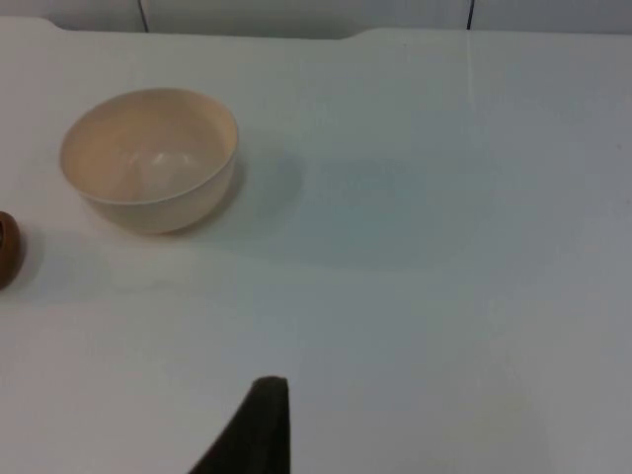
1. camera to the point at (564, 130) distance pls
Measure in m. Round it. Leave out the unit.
0.59
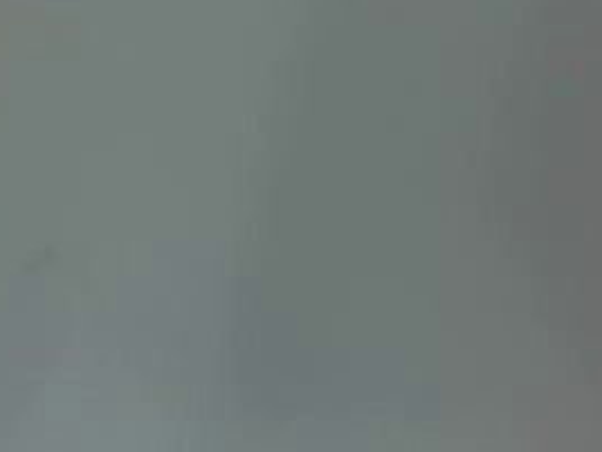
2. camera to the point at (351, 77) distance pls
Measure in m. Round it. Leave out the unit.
0.42
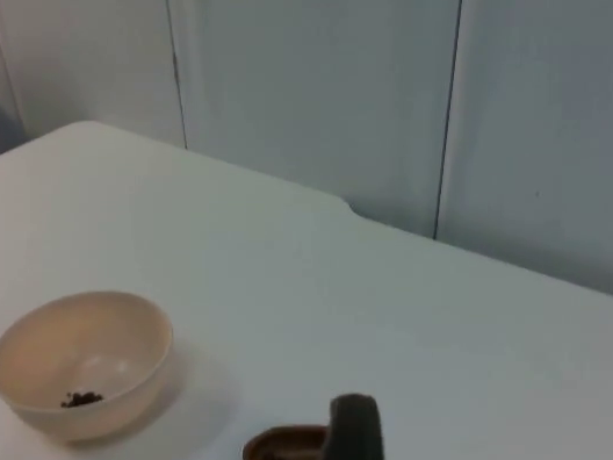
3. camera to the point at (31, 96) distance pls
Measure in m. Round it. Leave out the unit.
1.18
